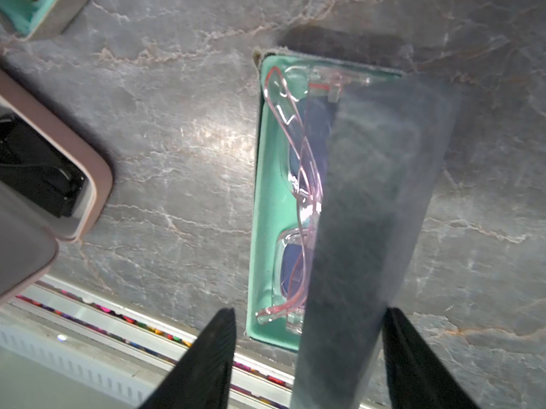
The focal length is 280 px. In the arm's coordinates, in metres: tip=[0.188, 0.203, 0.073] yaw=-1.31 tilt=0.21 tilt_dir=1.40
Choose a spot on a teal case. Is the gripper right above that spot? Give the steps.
Teal case: at (263, 184)
Going straight down, the gripper lands at: (307, 327)
Error right in the image ≈ -0.030 m
Error up in the image ≈ 0.026 m
Image right, in the arm's axes = (cos(yaw), sin(yaw)) = (cos(-1.31), sin(-1.31)) = (0.258, -0.966)
Image up, in the arm's axes = (-sin(yaw), cos(yaw)) = (0.966, 0.258)
Move = error right × image right + error up × image up = -0.030 × (0.258, -0.966) + 0.026 × (0.966, 0.258) = (0.017, 0.036) m
Goal = tip + move = (0.188, 0.203) + (0.017, 0.036) = (0.205, 0.239) m
Length of the move = √(0.017² + 0.036²) = 0.040 m
Lined up (within 0.02 m)? 0.040 ≥ 0.02, so no
